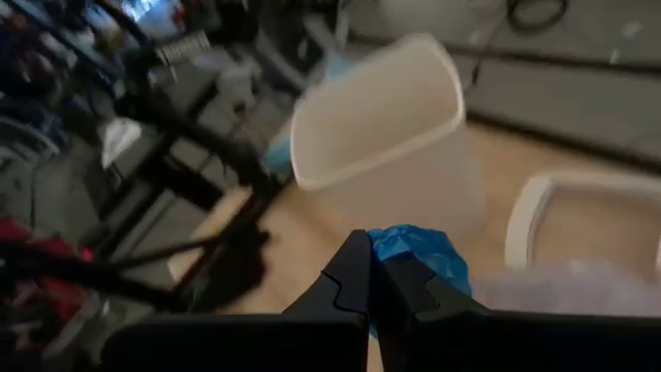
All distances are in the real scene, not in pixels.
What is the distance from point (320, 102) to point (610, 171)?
464 mm

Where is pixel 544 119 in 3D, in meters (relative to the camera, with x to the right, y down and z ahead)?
(0.963, -0.312, 1.511)

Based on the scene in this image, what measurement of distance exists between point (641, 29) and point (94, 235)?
2.367 m

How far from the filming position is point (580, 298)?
1.456ft

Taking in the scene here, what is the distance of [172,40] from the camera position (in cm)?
57.9

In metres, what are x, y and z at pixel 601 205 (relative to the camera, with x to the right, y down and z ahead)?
(0.406, 0.026, 0.501)

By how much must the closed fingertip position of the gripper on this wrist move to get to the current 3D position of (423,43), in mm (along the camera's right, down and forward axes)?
(114, -216, 349)

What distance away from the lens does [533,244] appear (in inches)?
20.37

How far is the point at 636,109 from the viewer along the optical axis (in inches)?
52.44

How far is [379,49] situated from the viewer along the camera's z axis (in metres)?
2.485

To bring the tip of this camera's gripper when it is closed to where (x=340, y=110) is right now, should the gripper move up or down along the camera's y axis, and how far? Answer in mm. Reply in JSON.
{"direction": "up", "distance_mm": 136}

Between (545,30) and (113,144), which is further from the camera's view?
(545,30)

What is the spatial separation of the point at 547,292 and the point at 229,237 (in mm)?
663

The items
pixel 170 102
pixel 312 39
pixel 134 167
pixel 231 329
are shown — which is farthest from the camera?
pixel 312 39

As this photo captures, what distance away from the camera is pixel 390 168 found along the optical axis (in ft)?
1.346

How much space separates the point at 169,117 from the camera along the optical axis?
652 mm

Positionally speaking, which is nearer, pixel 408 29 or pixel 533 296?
pixel 533 296

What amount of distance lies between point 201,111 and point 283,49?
616 millimetres

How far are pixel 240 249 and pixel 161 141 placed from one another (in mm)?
507

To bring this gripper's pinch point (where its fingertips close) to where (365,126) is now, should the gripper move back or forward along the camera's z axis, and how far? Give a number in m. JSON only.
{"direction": "forward", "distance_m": 0.404}

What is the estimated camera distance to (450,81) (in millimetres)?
411

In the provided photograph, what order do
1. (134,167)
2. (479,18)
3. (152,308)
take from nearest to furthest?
(152,308) < (134,167) < (479,18)

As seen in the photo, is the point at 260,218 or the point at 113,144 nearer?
the point at 260,218

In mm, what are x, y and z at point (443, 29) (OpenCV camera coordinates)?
(736, -1055, 2217)

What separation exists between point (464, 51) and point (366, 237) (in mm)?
2234

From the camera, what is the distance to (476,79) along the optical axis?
1.844 m

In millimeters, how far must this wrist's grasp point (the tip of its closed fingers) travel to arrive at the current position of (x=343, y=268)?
33
